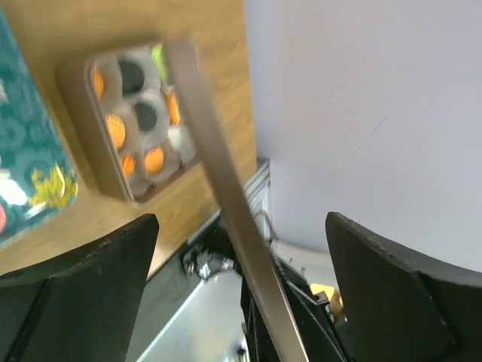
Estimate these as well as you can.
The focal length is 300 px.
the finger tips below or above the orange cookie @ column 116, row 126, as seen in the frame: below
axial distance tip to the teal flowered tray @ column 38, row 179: 123 millimetres
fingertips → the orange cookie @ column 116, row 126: 295 millimetres
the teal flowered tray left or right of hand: left
